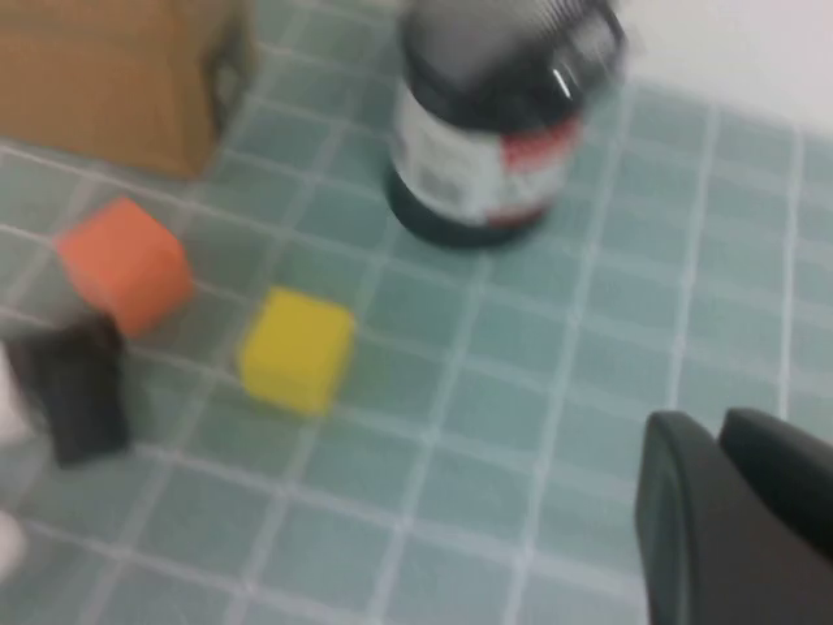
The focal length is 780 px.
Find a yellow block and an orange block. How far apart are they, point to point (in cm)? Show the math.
Yellow block: pixel (300, 367), depth ≈ 34.0 cm
Orange block: pixel (125, 263), depth ≈ 37.2 cm
Offset in the image plane ≈ 9.8 cm
Depth offset = 37.2 − 34.0 = 3.2 cm
Distance = √(offset in the image plane² + depth offset²) = √(9.8² + 3.2²) = 10.3 cm
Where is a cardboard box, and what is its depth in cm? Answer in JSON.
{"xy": [134, 83], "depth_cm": 40.8}
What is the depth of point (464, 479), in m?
0.356
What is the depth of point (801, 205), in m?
0.494
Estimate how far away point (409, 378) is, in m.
0.394
